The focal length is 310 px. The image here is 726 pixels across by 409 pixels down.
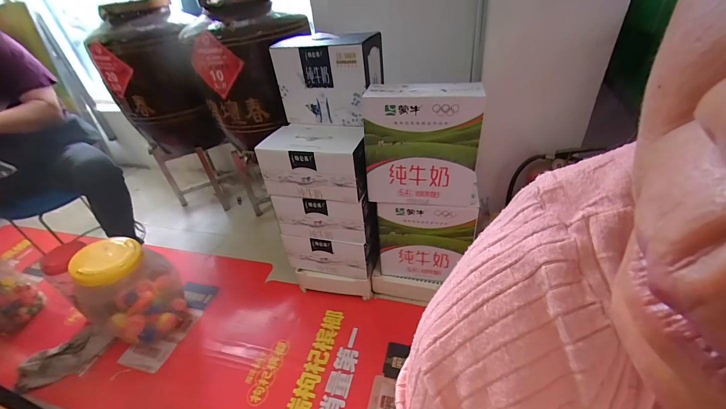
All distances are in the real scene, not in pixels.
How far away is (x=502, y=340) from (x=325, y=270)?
89.1 centimetres

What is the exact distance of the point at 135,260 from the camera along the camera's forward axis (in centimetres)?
90.0

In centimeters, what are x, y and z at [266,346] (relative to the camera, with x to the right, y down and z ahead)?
(-29.2, 43.1, 95.6)

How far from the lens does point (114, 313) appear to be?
3.121 feet

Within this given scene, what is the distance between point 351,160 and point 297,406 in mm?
645

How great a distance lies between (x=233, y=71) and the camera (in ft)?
3.315

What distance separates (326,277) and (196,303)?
0.504m

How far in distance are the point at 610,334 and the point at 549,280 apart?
0.029 m

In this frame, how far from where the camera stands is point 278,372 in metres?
0.888

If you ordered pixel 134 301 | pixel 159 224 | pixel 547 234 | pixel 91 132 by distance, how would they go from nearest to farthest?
pixel 547 234
pixel 134 301
pixel 91 132
pixel 159 224

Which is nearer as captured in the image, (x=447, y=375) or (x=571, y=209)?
(x=571, y=209)

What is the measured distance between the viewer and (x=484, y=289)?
179 millimetres

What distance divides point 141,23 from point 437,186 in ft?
4.415

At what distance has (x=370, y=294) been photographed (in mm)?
1040

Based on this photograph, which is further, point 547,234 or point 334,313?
point 334,313

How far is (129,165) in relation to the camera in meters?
2.076

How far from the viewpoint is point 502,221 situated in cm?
19.6

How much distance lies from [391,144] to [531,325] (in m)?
0.640

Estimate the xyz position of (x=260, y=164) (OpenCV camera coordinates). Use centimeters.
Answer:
(-28.2, -11.0, 87.1)

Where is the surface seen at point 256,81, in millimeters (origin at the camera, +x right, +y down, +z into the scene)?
(-367, -421, 1083)

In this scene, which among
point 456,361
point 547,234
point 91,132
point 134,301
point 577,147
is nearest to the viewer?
point 547,234

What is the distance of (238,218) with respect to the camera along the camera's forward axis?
1.467 metres

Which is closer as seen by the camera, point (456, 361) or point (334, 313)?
point (456, 361)
